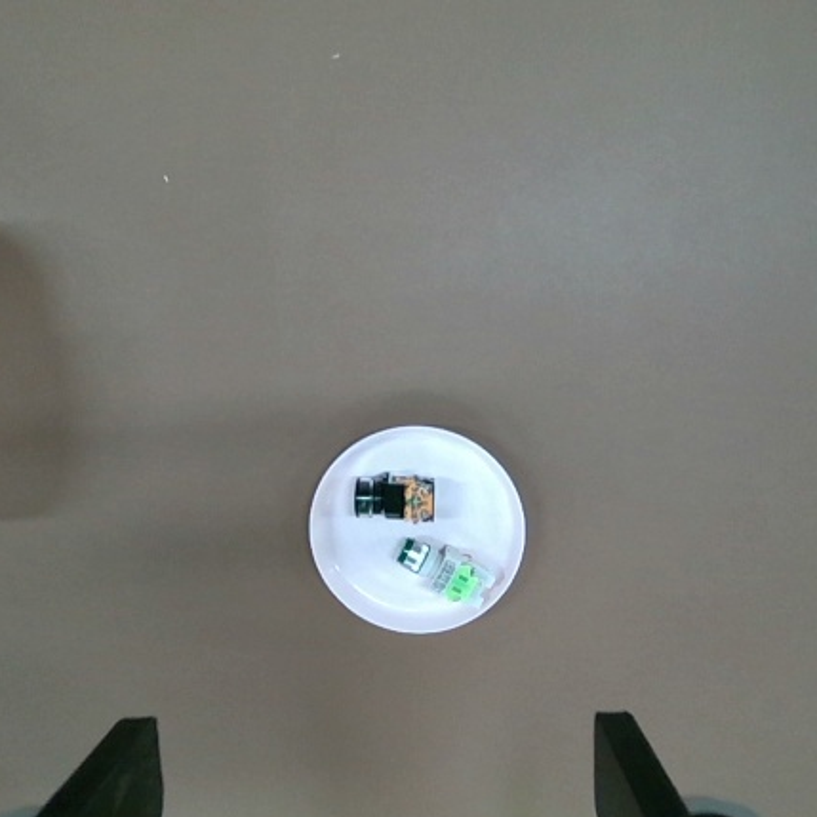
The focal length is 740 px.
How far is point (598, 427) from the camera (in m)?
0.617
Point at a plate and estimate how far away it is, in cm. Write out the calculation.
Pixel: (478, 505)
Edges: (311, 530), (524, 530)
Span in the image = 524 - 311 = 213 px
Real span: about 18.2 cm
Depth = focal length * real span / span in the image = 740 * 18.2 / 213 = 63.2 cm
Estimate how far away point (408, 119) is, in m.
0.575
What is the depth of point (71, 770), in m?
0.712
